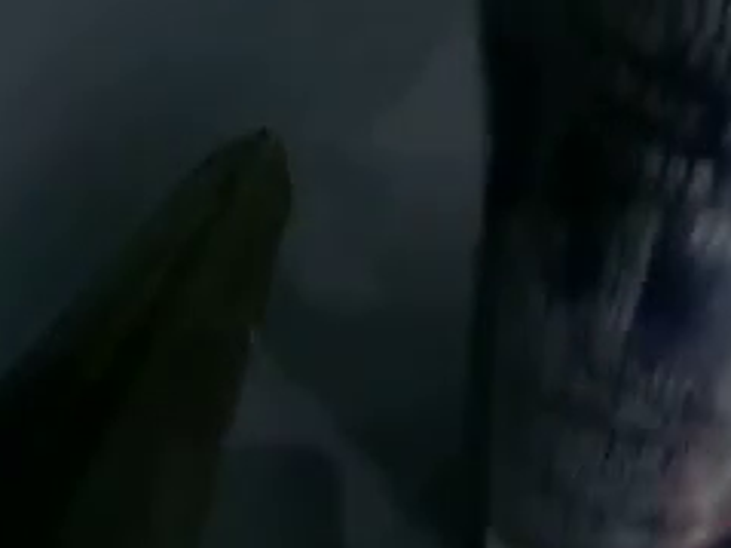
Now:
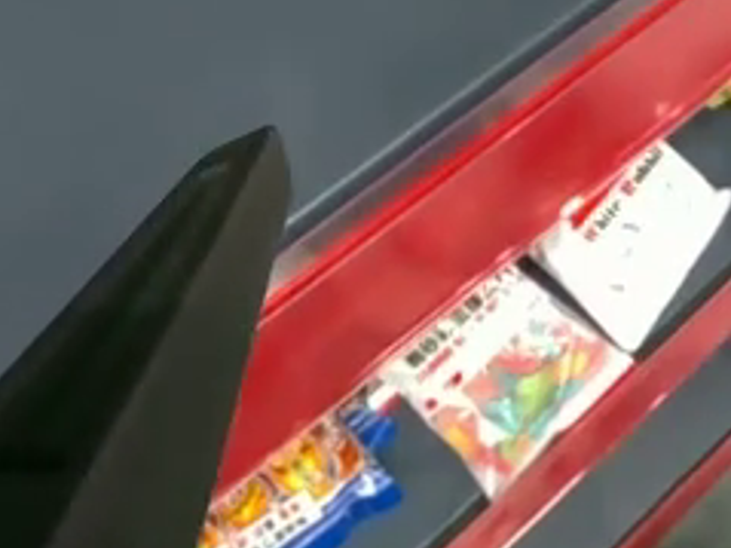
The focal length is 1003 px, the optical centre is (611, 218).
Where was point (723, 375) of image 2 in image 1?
out of view
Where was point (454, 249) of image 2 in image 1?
out of view
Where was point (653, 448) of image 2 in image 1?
out of view
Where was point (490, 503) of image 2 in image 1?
out of view
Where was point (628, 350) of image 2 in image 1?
out of view
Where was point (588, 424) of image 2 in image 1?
out of view
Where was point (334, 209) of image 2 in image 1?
out of view
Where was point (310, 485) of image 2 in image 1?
out of view
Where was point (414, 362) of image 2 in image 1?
out of view
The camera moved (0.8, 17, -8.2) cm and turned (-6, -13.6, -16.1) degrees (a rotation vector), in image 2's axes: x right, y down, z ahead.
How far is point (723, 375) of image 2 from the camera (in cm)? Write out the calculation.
Same point in image 1: out of view, so can't triangulate
Depth by eye ≈ 105.8 cm
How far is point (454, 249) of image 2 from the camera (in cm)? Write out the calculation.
Same point in image 1: out of view, so can't triangulate
Depth by eye ≈ 25.6 cm
